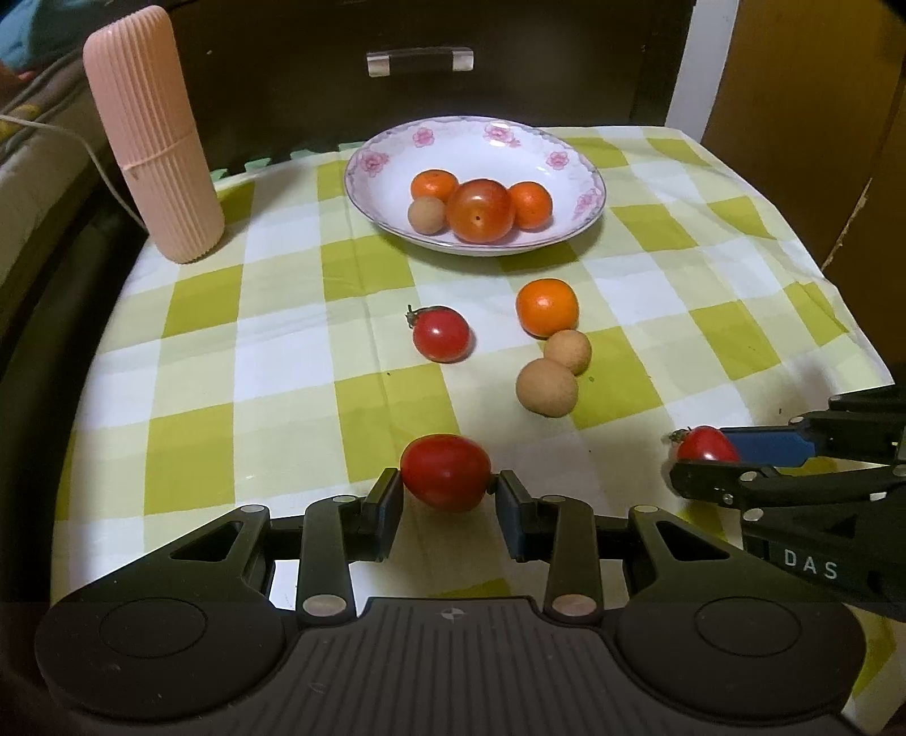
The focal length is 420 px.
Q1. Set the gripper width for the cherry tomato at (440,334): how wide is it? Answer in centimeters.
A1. 3 cm

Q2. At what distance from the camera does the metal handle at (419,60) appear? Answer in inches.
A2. I'd estimate 11 in.

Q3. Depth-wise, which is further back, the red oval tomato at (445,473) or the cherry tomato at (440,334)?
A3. It would be the cherry tomato.

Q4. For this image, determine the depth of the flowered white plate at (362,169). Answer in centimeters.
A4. Approximately 28 cm.

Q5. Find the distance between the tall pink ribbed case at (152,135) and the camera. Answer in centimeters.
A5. About 17 cm from the camera.

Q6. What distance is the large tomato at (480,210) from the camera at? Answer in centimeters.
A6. 23 cm from the camera.

